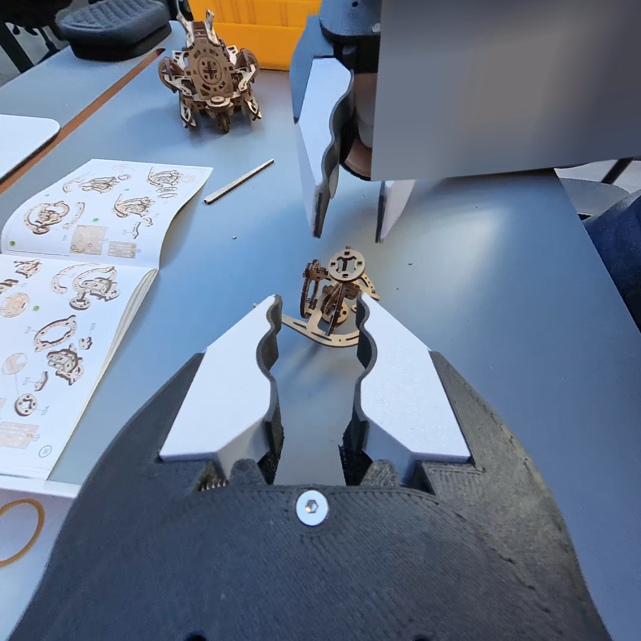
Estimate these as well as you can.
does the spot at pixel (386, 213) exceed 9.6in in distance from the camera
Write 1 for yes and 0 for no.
0
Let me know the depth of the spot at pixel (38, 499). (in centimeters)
14.5cm.
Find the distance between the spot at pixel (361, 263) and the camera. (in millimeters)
156mm.
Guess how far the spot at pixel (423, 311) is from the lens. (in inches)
8.2in.
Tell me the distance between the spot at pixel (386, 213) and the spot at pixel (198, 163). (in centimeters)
26.8cm.
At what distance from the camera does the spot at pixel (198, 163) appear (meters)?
0.305m.
